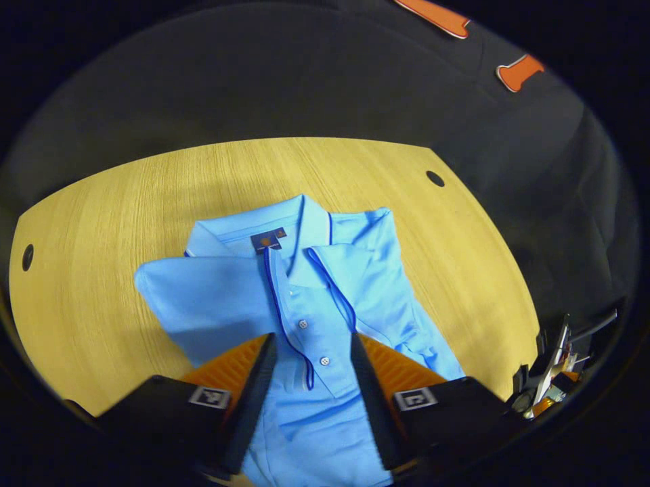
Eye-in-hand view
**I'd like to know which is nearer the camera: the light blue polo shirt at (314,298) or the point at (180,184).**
light blue polo shirt at (314,298)

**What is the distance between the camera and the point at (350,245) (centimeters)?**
25.4

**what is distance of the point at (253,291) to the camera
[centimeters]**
20.0

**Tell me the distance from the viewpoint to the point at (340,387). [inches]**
6.9

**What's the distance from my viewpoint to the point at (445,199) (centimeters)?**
41.0

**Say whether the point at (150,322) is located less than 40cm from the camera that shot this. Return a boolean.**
True

